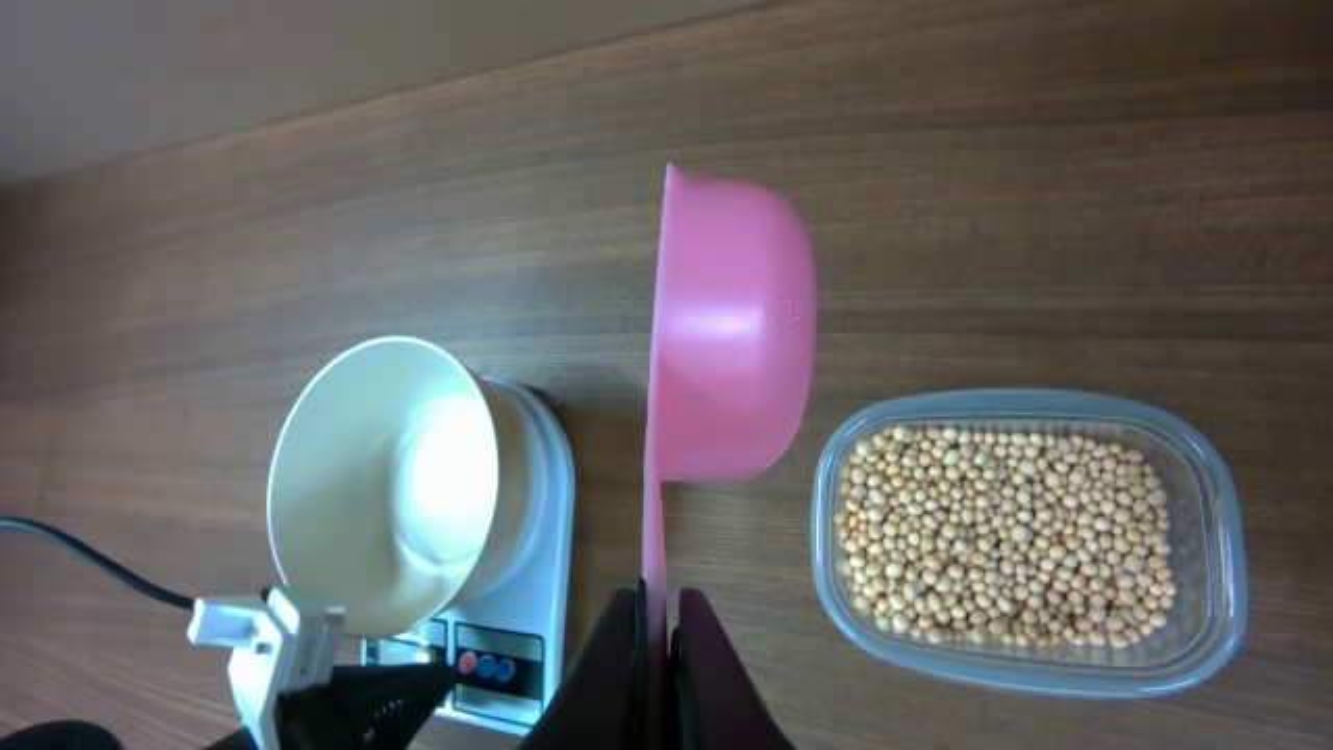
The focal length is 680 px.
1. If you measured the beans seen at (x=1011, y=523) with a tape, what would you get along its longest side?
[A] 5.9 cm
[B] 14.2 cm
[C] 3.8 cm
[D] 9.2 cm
[B]
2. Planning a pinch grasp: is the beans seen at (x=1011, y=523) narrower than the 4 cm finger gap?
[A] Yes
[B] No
[B]
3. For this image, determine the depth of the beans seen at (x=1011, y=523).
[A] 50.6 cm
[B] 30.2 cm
[B]
